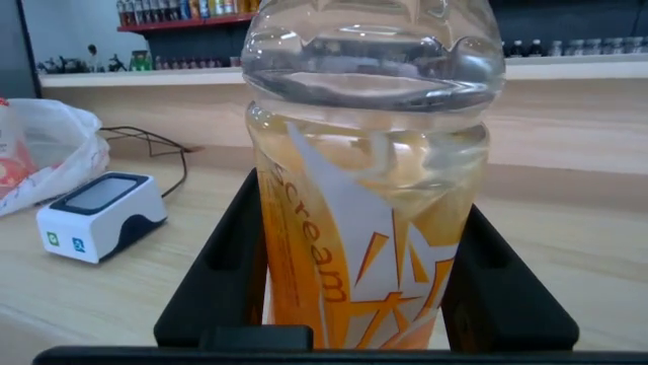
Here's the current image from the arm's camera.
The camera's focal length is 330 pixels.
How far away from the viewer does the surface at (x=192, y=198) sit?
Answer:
approx. 55 cm
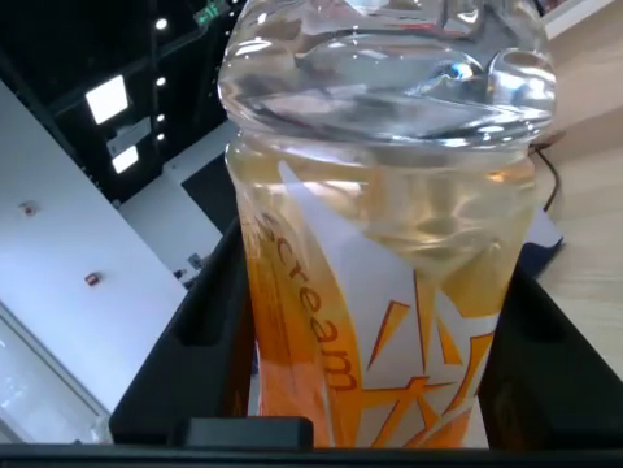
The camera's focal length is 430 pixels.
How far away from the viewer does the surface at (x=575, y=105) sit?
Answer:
approx. 70 cm
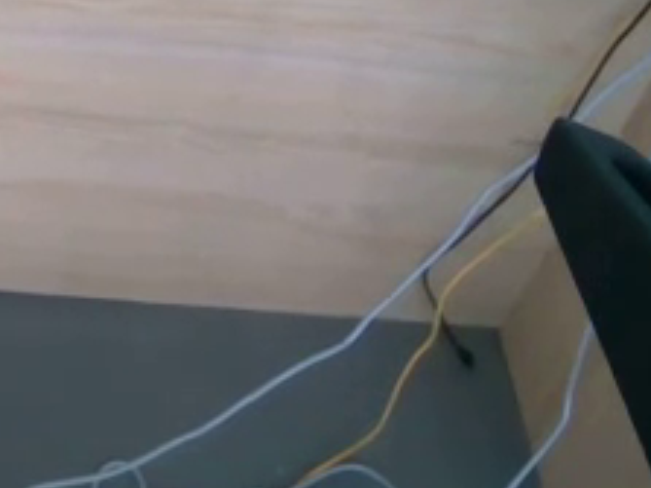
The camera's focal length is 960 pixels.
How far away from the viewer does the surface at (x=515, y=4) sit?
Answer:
approx. 103 cm
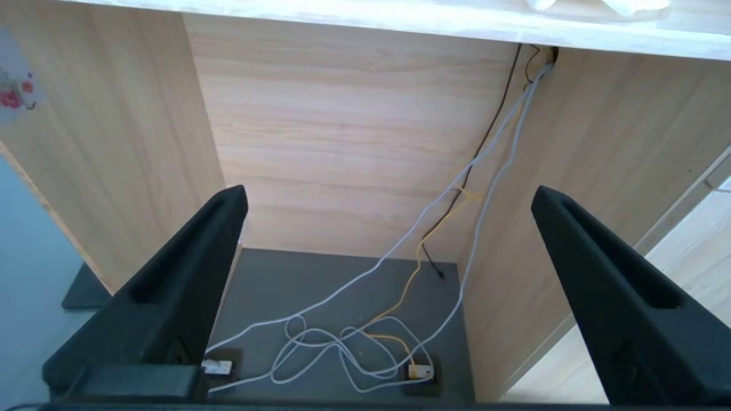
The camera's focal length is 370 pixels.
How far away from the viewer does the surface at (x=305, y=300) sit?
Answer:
approx. 121 cm
